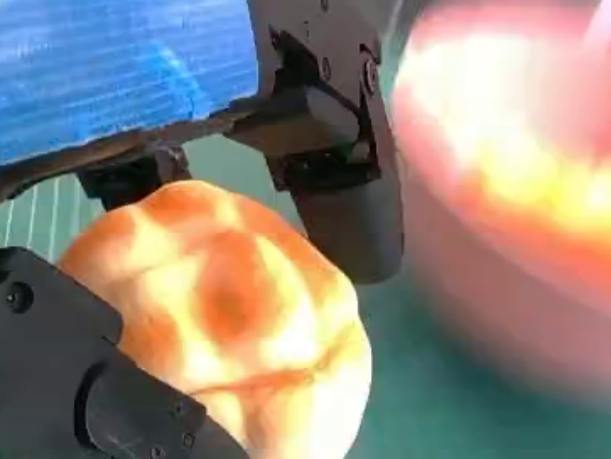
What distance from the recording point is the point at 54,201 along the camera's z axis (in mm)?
326

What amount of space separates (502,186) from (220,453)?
18.8cm

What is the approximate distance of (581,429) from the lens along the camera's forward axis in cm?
28.6

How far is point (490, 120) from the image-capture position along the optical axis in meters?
0.336

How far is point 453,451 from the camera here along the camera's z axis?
0.263 meters

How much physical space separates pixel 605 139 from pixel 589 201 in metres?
0.102

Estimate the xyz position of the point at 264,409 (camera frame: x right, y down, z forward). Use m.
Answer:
(-0.008, 0.033, 0.119)

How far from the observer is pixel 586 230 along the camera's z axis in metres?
0.260

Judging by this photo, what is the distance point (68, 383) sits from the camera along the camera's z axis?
0.286 ft

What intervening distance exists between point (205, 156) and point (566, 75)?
19.6 centimetres

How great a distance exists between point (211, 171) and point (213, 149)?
0.070 ft

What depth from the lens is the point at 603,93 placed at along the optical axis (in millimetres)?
353

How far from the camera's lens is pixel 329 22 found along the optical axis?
118 mm

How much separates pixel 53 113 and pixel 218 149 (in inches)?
13.00

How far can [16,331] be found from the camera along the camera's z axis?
0.081m

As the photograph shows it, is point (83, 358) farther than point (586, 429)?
No

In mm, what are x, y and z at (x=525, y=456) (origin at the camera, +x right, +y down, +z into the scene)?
(91, 94, 270)

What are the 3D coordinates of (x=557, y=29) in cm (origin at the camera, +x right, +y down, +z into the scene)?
(12.7, -10.0, 34.9)

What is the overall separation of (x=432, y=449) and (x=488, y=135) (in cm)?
15.5
